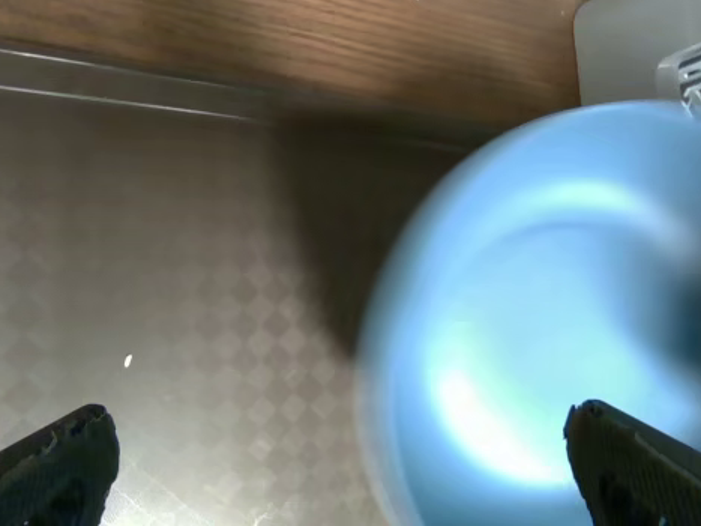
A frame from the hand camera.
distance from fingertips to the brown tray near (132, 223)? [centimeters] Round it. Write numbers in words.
eighteen centimetres
